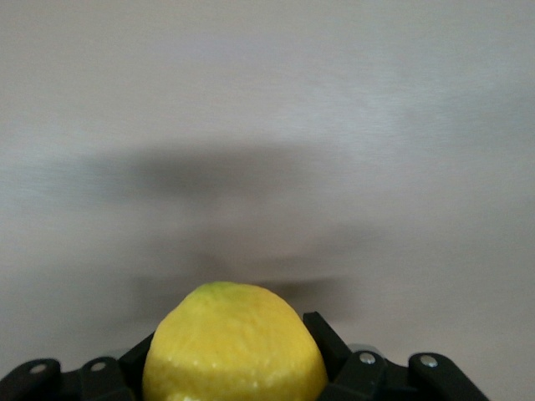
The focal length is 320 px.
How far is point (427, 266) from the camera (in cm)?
18.5
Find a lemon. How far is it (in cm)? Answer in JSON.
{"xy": [232, 342], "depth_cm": 10.4}
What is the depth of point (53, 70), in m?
0.174
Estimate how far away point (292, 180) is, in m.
0.179
